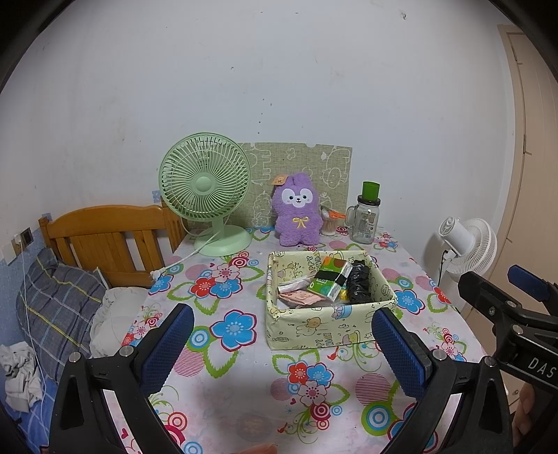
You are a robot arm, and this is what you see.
What does the purple plush bunny measure across? 12.5 cm
Depth reading at the white floor fan located at 460,261? 64.0 cm
I need to know which is nearer the camera, the green lid or the pale yellow fabric box. the pale yellow fabric box
Need the farther of the purple plush bunny and the green desk fan located at 204,174 from the camera. the purple plush bunny
Give the 3D distance separating the white floor fan located at 460,261 and the green lid located at 370,189. 51.7 cm
